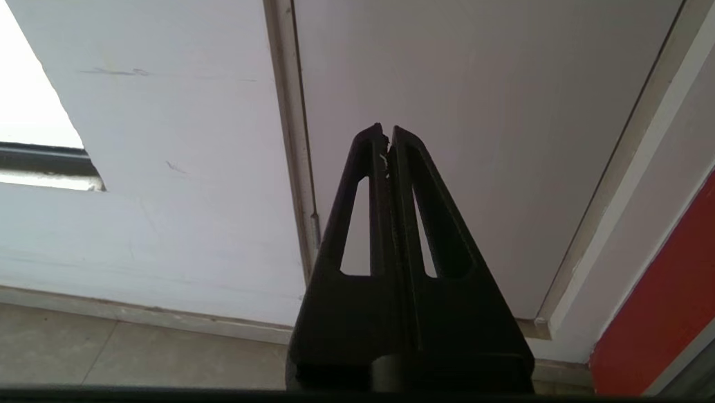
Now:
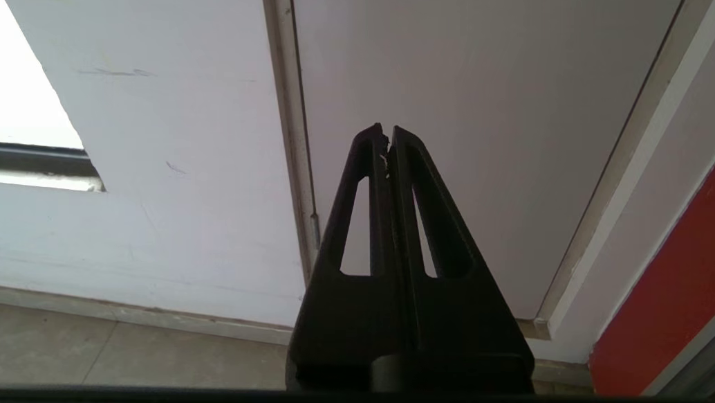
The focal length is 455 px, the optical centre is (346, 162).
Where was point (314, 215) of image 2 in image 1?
[314, 214]
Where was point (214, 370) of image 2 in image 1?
[214, 369]
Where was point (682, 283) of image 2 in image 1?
[683, 283]
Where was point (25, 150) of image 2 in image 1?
[25, 150]
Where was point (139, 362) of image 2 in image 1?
[139, 361]
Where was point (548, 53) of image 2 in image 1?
[549, 53]
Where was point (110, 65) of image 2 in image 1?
[111, 64]
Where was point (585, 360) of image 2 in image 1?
[586, 360]
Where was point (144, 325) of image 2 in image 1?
[144, 324]
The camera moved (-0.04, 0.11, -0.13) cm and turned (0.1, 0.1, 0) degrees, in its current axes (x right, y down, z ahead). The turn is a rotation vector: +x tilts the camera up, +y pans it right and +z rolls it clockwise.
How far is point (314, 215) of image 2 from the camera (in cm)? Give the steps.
Match in image 1: (314, 214)
Lens distortion: small
Without the rotation = (314, 214) rotated by (-0.1, -0.1, 0) degrees = (313, 215)
Shift in x = 313 - 314 = -1 px, too small to triangulate
Depth ≈ 92.9 cm
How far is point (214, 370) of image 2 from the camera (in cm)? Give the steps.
Match in image 1: (214, 369)
Lens distortion: small
Without the rotation = (214, 369) rotated by (-0.1, -0.1, 0) degrees = (213, 370)
Shift in x = 213 - 214 = -1 px, too small to triangulate
Depth ≈ 120.2 cm
